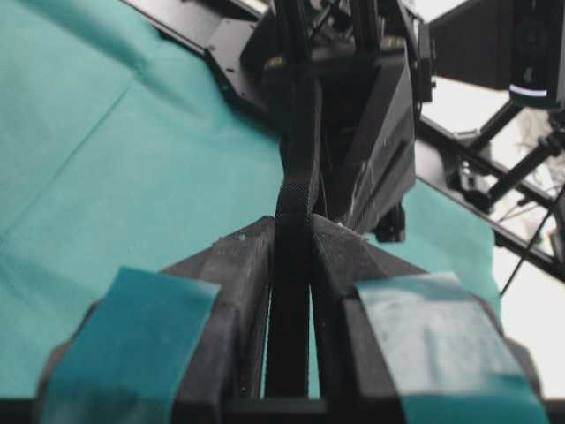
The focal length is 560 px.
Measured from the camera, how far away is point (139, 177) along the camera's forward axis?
1.684ft

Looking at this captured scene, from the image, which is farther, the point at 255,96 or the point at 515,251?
the point at 515,251

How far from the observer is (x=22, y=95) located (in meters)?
0.51

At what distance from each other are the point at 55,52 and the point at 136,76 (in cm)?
8.2

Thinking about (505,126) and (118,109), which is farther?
(505,126)

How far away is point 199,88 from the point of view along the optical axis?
63.3 cm

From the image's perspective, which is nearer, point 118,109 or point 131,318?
point 131,318

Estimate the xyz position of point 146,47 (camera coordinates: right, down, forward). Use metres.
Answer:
(-0.155, -0.151, 0.630)

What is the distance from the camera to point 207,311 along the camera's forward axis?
0.08 metres

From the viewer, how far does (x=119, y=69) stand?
1.950ft

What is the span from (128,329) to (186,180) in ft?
1.54

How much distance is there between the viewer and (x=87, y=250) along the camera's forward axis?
43.8cm

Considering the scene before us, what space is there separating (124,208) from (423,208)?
37.6 centimetres

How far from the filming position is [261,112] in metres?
0.65

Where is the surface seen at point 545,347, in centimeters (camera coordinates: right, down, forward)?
(29.6, 18.9, 65.9)

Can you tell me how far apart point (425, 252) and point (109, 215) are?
360 millimetres

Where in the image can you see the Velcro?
(297, 194)

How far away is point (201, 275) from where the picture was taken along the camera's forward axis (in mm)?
98
